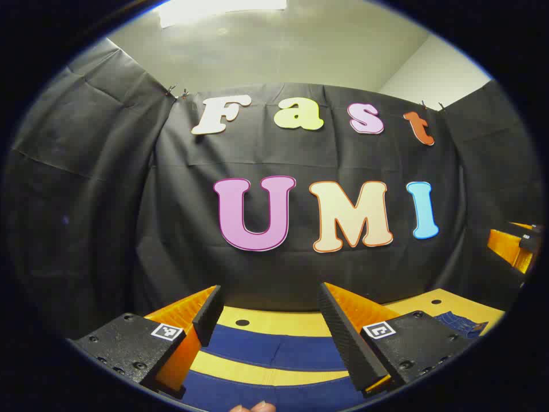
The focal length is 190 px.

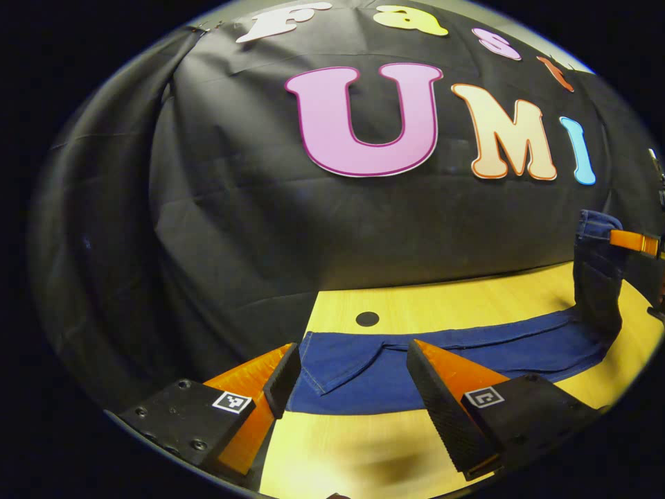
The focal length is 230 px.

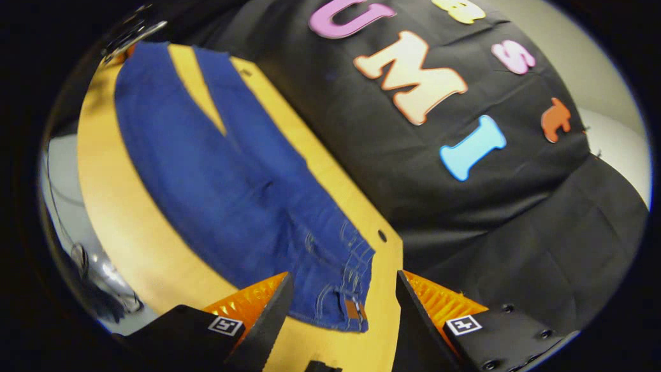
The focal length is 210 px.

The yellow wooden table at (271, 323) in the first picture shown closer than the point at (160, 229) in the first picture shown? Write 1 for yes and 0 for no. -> 1
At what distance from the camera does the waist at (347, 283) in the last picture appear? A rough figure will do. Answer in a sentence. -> In camera coordinates, the waist at (347, 283) in the last picture has a depth of 37 cm.
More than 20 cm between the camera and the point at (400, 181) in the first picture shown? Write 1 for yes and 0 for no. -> 1
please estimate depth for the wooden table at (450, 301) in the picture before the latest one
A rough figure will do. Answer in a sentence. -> Along the camera's viewing axis, the wooden table at (450, 301) in the picture before the latest one is 48 cm out.
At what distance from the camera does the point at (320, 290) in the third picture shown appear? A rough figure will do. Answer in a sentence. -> The depth of the point at (320, 290) in the third picture shown is 31 cm.
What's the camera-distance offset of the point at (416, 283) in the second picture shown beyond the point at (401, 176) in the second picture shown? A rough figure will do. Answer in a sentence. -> Along the optical axis, the point at (416, 283) in the second picture shown is offset behind the point at (401, 176) in the second picture shown by 14 cm.
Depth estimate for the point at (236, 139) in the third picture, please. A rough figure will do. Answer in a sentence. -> From where the picture was taken, the point at (236, 139) in the third picture is about 40 cm away.
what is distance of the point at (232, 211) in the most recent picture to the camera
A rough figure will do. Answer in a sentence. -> The point at (232, 211) in the most recent picture has a depth from the camera of 29 cm.
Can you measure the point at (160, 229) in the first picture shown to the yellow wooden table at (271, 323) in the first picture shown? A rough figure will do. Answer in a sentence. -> A string stretched from the point at (160, 229) in the first picture shown to the yellow wooden table at (271, 323) in the first picture shown would measure 36 cm.
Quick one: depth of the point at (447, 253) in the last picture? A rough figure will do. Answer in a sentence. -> The camera sees the point at (447, 253) in the last picture at a depth of 81 cm.
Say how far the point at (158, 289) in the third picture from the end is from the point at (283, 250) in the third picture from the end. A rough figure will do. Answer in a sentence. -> The Euclidean distance from the point at (158, 289) in the third picture from the end to the point at (283, 250) in the third picture from the end measures 38 cm.
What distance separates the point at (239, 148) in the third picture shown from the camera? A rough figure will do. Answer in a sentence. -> The distance from the camera to the point at (239, 148) in the third picture shown is 39 cm.
